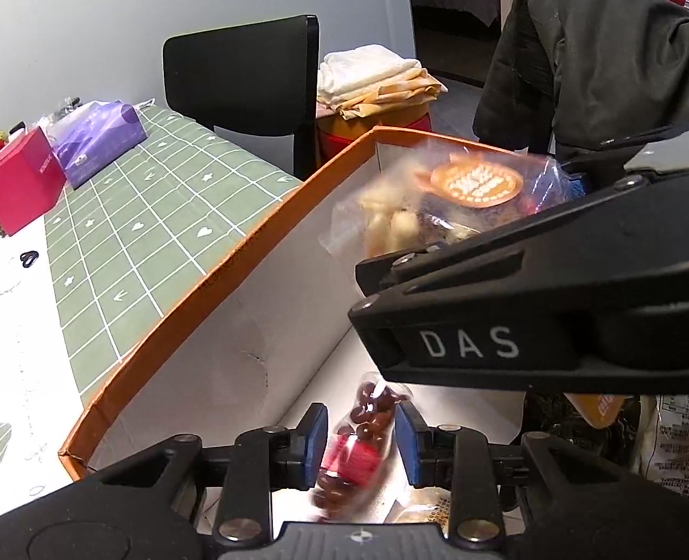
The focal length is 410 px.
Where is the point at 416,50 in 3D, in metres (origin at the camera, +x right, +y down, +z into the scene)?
(0.485, -1.630, 2.495)

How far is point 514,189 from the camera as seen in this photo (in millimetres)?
125

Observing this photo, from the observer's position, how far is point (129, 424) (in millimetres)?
131

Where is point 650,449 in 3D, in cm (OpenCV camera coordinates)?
(15.0, 7.9, 14.3)

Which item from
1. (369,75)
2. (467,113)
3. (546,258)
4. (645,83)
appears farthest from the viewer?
(467,113)

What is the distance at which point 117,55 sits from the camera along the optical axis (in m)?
0.713

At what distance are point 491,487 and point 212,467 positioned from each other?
0.066 metres

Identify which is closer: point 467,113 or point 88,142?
point 88,142

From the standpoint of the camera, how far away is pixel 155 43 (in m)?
0.759

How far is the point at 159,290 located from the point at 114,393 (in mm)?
218

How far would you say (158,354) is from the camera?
0.452ft

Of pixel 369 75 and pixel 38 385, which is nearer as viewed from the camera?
pixel 38 385

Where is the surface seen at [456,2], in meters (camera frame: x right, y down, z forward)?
(0.738, -1.948, 2.249)

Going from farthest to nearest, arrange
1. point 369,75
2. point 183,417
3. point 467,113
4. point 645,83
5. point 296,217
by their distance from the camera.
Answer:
1. point 467,113
2. point 369,75
3. point 645,83
4. point 296,217
5. point 183,417

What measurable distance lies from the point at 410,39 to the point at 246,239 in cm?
137.3

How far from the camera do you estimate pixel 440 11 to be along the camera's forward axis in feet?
8.114

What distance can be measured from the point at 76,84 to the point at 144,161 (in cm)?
44.1

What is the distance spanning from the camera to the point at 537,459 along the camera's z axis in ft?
0.250

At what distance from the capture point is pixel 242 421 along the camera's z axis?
19.1 cm

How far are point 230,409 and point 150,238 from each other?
0.273m

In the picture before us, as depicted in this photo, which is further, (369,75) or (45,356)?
(369,75)

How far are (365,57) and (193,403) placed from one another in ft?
3.140

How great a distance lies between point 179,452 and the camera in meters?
0.085
